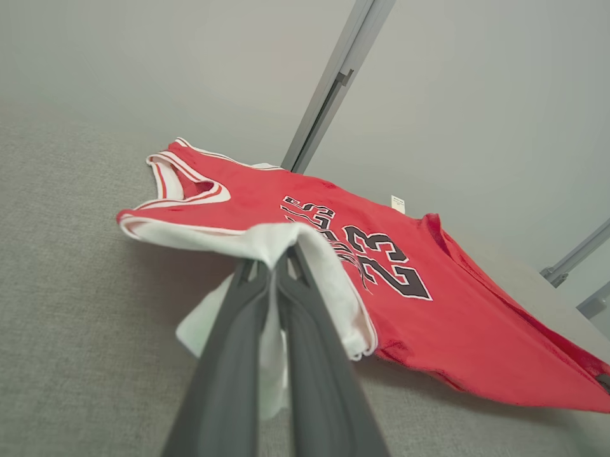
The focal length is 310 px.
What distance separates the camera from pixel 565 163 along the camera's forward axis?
86.9 cm

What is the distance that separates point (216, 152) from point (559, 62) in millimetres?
777

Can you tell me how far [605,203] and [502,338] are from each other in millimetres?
1048

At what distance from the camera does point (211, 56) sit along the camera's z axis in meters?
0.556

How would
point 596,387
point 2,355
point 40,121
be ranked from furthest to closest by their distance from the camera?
point 40,121
point 596,387
point 2,355

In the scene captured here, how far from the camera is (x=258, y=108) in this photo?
2.076 feet

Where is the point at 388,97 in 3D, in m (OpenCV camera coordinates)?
(0.178, -0.281, 0.672)

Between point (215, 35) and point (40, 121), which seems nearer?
point (40, 121)

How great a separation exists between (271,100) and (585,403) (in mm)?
621

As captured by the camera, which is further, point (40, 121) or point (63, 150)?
point (40, 121)

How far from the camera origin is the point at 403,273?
0.329m

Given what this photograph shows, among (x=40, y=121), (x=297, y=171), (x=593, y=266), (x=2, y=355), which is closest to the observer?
(x=2, y=355)

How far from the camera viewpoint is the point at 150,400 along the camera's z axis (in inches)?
5.94

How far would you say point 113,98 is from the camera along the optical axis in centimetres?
56.6

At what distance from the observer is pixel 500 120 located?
2.467 ft

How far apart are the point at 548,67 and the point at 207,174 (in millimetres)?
794

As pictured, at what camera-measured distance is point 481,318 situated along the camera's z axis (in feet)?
1.005

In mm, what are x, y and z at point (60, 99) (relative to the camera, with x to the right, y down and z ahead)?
(-470, -250, 545)

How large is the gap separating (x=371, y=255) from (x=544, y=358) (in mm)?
174

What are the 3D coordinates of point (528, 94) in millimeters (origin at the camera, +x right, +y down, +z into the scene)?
(510, -307, 722)

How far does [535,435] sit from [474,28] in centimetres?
68.1

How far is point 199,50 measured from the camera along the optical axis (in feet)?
1.790

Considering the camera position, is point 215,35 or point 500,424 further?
point 215,35
